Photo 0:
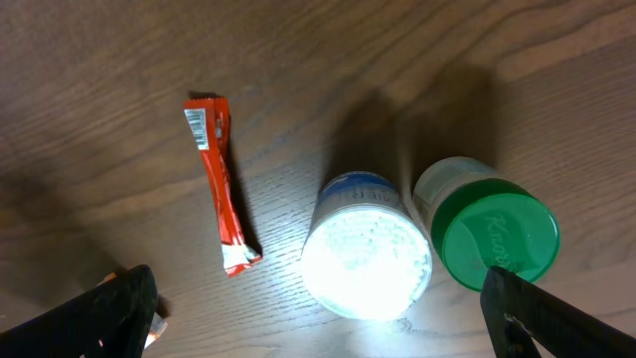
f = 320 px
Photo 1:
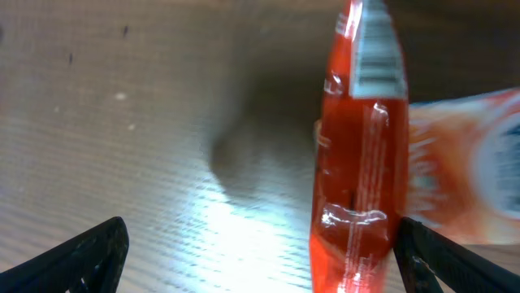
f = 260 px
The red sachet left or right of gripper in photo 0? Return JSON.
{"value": "left"}
